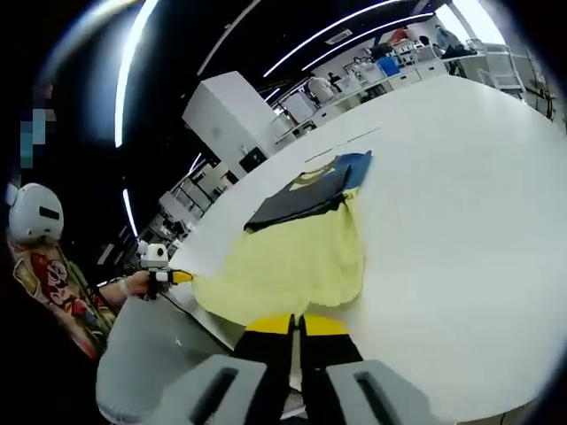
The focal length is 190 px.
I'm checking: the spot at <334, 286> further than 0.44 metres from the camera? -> No.
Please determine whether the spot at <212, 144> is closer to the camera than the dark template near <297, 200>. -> No.
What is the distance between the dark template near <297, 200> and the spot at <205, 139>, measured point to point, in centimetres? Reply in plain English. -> A straight line from the dark template near <297, 200> to the spot at <205, 139> would be 353.9 centimetres long.
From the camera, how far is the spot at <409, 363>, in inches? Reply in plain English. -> From the viewpoint of this photo, the spot at <409, 363> is 3.5 inches away.
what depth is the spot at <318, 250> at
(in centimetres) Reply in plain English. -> From where the picture was taken, the spot at <318, 250> is about 24.2 centimetres away.
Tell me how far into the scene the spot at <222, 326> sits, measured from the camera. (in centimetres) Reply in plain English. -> The spot at <222, 326> sits 27.5 centimetres from the camera.
